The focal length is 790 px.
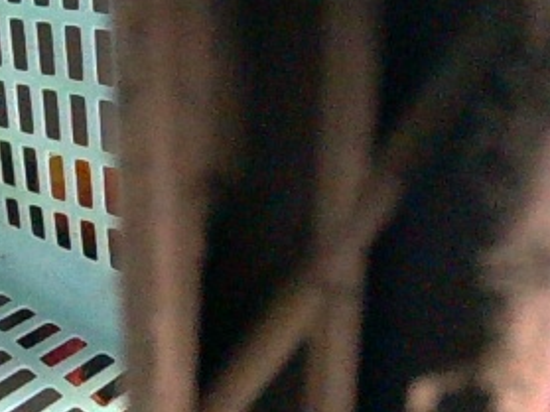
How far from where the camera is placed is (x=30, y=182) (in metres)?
0.317

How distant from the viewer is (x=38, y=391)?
281 mm

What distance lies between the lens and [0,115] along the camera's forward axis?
31.4cm

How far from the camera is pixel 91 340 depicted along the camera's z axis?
306 millimetres

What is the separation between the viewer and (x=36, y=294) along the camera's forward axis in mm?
323

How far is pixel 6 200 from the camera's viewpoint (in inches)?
13.04

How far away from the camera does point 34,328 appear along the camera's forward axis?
0.310 meters

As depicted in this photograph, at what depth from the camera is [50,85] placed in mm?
291

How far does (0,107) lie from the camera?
0.312 m
